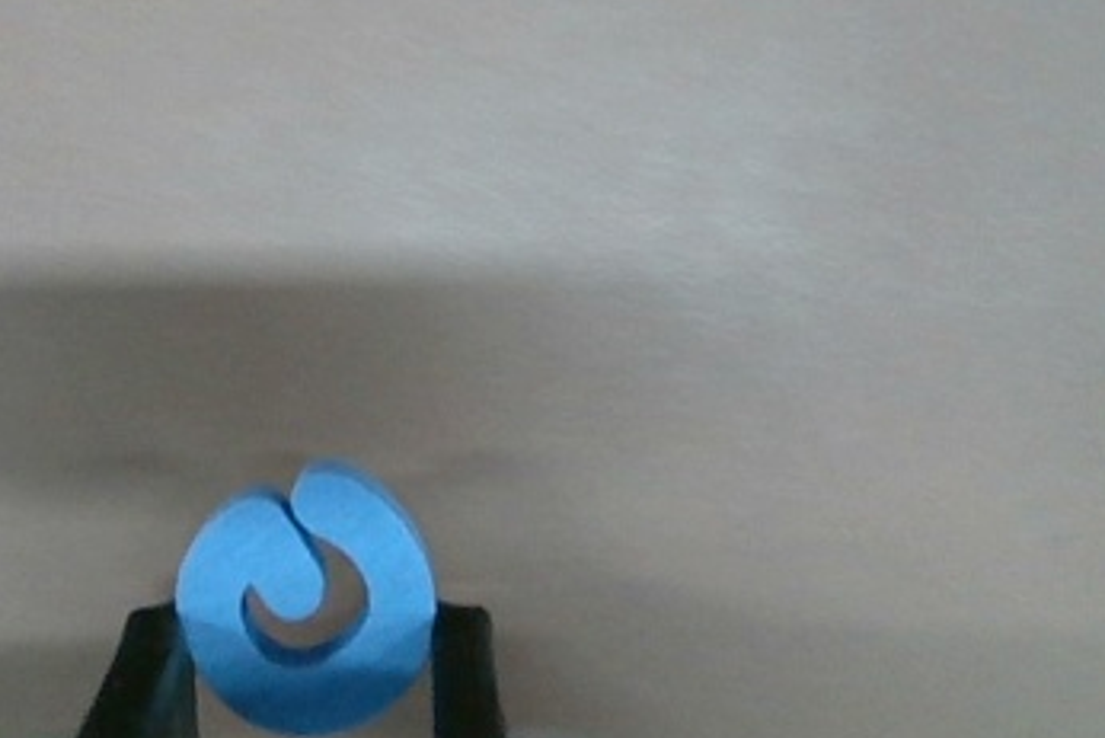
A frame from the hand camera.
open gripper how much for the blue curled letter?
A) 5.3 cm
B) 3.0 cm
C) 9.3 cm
B)
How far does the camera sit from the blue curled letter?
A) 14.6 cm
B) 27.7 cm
A)
